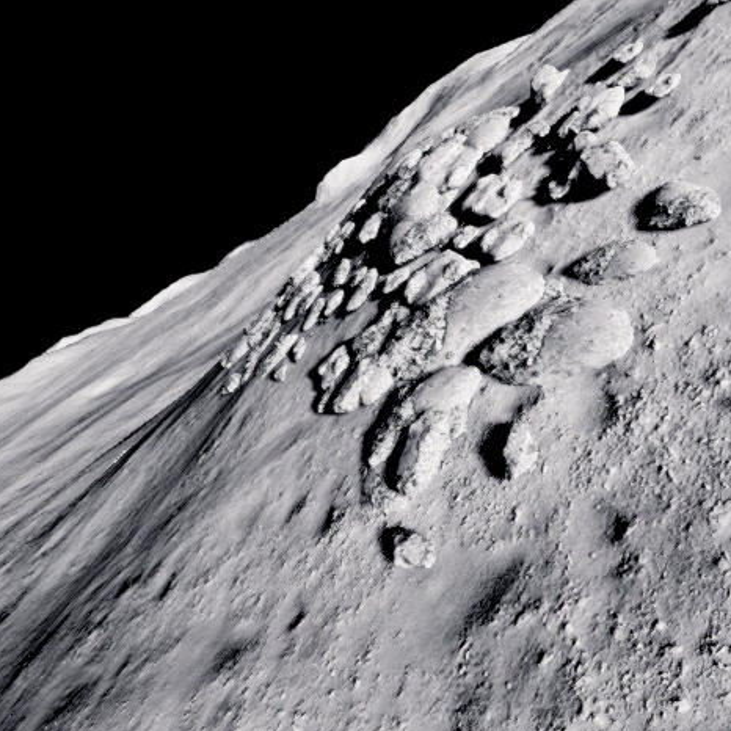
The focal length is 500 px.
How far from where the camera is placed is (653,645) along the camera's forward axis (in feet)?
11.3

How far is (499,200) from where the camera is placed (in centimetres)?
923

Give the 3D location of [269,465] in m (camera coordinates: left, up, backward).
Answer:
(1.86, -1.98, -9.78)

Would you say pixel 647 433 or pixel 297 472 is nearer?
pixel 647 433

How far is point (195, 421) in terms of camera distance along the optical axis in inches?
692

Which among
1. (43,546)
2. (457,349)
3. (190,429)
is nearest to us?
(457,349)

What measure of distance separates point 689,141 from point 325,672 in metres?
8.45

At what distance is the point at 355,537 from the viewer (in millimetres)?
6595

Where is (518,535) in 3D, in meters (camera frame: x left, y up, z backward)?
(-1.59, -1.77, -4.96)

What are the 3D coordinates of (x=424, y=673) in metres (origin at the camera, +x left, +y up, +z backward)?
(-0.56, -2.93, -4.49)

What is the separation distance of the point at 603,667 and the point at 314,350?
9.39 metres

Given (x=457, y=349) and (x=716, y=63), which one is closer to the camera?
(x=457, y=349)

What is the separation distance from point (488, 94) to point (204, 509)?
23.1 meters

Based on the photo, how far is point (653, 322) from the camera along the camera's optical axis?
5.58 metres

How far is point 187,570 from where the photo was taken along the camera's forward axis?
9118 millimetres

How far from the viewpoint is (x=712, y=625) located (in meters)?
3.28

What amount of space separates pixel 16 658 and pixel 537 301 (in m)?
15.4

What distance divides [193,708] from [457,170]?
34.5 ft

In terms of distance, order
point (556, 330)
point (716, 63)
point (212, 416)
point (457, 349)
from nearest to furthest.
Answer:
point (556, 330) < point (457, 349) < point (716, 63) < point (212, 416)

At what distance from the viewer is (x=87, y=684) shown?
8.55 metres

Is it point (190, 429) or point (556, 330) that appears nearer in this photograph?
point (556, 330)

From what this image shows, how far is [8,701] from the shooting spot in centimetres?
1056

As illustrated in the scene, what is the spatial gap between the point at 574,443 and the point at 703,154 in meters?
4.55
